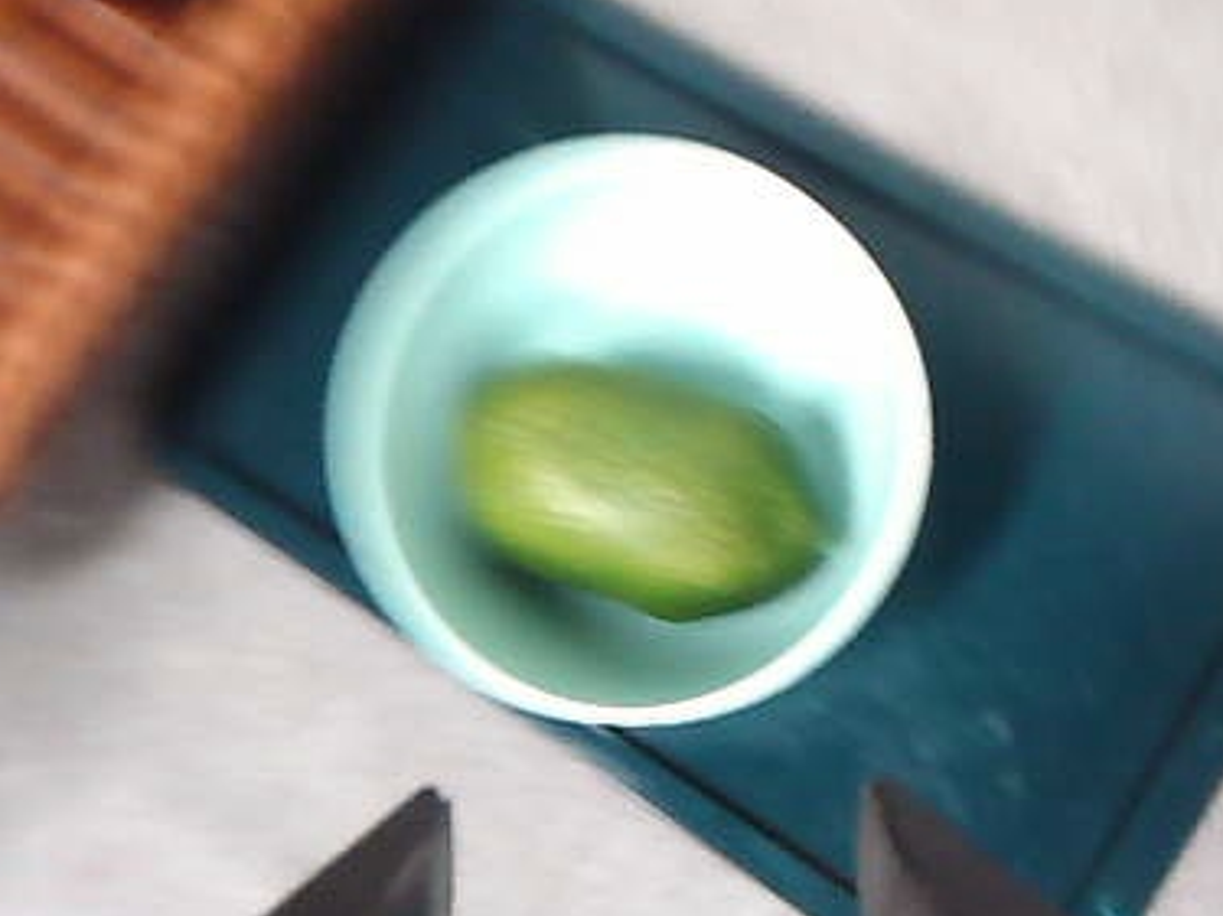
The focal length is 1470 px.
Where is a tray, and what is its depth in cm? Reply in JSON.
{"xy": [1156, 503], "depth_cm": 33.2}
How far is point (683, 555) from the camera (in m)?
0.300
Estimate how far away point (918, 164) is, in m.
0.359
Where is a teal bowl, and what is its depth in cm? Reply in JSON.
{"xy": [657, 255], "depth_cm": 33.0}
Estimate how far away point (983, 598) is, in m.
0.335
